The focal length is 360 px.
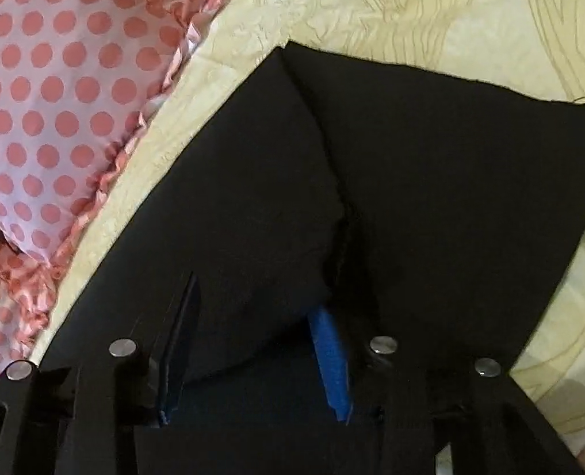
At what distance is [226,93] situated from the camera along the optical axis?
0.229 meters

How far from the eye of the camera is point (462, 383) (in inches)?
2.76

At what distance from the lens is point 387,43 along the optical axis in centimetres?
15.0

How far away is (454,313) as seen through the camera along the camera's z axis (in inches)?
3.86

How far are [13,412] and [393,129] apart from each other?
0.486ft

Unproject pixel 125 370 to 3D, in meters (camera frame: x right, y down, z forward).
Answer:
(-0.037, 0.032, 0.071)

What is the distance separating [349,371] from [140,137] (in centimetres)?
33.9

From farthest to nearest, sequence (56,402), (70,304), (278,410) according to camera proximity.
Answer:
1. (70,304)
2. (278,410)
3. (56,402)

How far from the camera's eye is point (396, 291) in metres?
0.110

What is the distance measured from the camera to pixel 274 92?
0.178 m

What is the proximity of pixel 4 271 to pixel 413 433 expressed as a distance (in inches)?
22.76

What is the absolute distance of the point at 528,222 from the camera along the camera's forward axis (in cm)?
8.9

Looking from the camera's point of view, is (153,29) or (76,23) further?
(153,29)

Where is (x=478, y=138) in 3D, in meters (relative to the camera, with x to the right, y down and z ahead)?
(0.064, -0.031, 0.105)

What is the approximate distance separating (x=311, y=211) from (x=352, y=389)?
0.078 meters

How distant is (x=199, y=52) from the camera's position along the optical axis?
30.8cm

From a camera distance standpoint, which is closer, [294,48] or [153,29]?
[294,48]

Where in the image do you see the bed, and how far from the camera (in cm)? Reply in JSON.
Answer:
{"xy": [512, 6], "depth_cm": 10.3}
